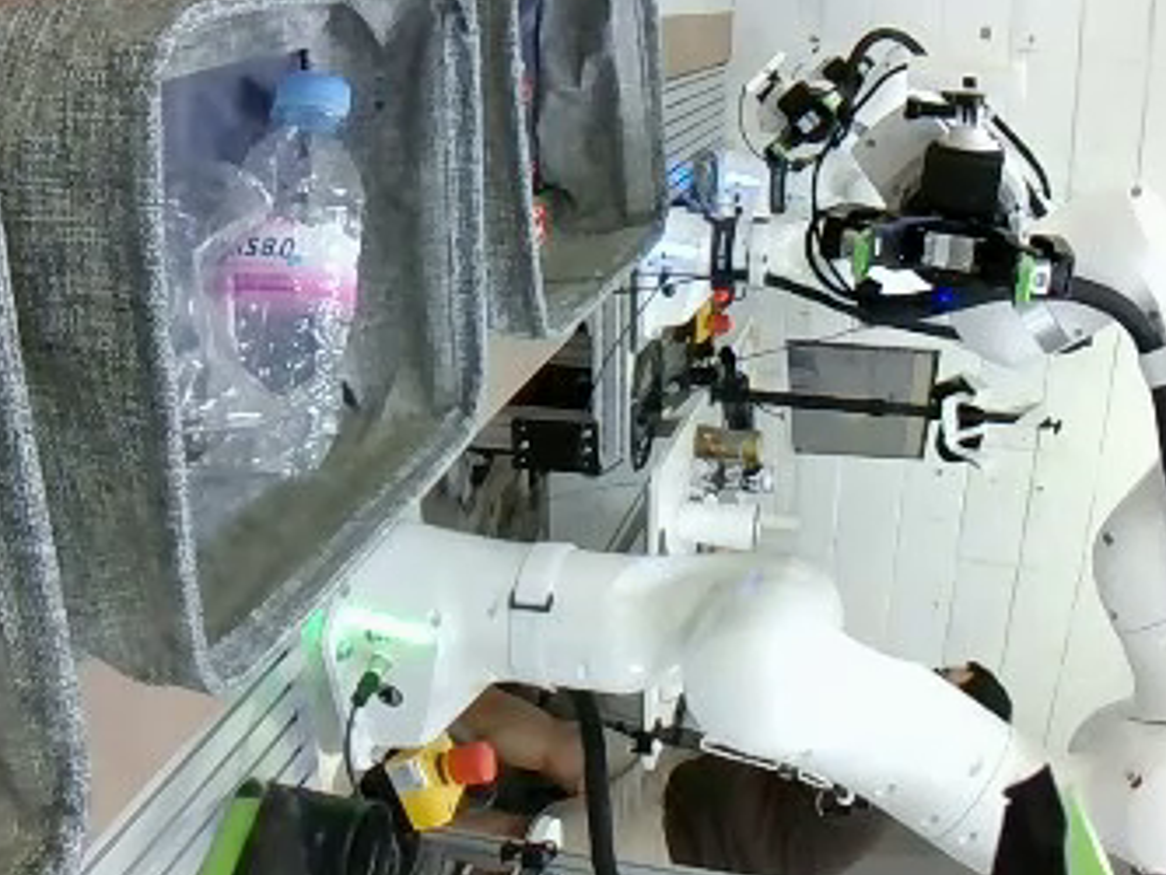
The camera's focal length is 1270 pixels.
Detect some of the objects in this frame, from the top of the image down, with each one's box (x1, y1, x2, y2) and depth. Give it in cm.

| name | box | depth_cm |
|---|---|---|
| clear plastic bottle | [221, 70, 364, 472] | 47.2 |
| gray box | [788, 340, 938, 458] | 247.8 |

